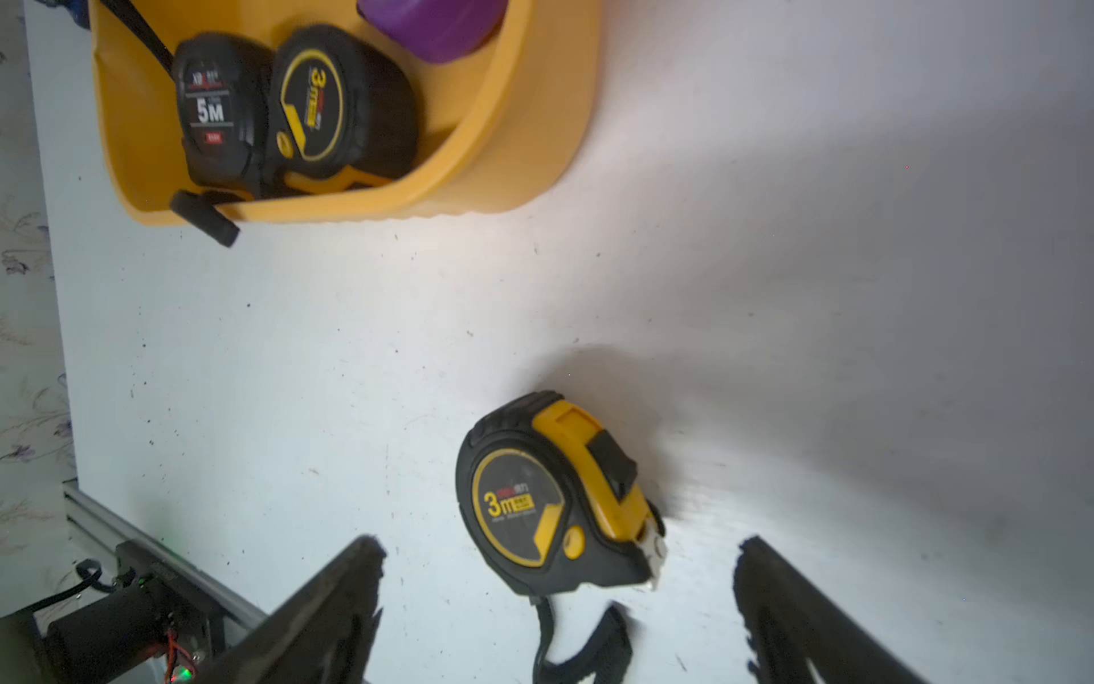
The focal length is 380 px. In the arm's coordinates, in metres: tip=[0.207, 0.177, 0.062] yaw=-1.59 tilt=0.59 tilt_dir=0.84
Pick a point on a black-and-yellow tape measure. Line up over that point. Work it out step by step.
Black-and-yellow tape measure: at (564, 523)
Where the gripper would land: (587, 514)
Offset right in the picture ≈ -0.008 m
Offset up in the picture ≈ -0.005 m
Picture right, in the arm's axes = (cos(yaw), sin(yaw)) = (cos(-1.59), sin(-1.59)) = (-0.019, -1.000)
Picture up, in the arm's axes = (-sin(yaw), cos(yaw)) = (1.000, -0.019)
Move = offset right * picture right + offset up * picture up = -0.008 * (-0.019, -1.000) + (-0.005) * (1.000, -0.019) = (-0.005, 0.008) m
Goal = tip + move = (0.207, 0.177) + (-0.005, 0.008) = (0.202, 0.185) m
Distance to move = sqrt((-0.005)^2 + 0.008^2) = 0.009 m
Lined up before the move (within 0.02 m)? 0.009 < 0.02, so yes
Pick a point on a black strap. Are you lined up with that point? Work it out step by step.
Black strap: at (601, 659)
Where the gripper would land: (587, 514)
Offset right in the picture ≈ -0.006 m (measured in the arm's xy plane; from this camera angle, the point appears right of the landing spot)
Offset up in the picture ≈ -0.073 m
Picture right, in the arm's axes = (cos(yaw), sin(yaw)) = (cos(-1.59), sin(-1.59)) = (-0.019, -1.000)
Picture up, in the arm's axes = (-sin(yaw), cos(yaw)) = (1.000, -0.019)
Move = offset right * picture right + offset up * picture up = -0.006 * (-0.019, -1.000) + (-0.073) * (1.000, -0.019) = (-0.073, 0.007) m
Goal = tip + move = (0.207, 0.177) + (-0.073, 0.007) = (0.134, 0.184) m
Distance to move = sqrt((-0.073)^2 + 0.007^2) = 0.073 m
Lined up (within 0.02 m)? 0.073 >= 0.02, so no
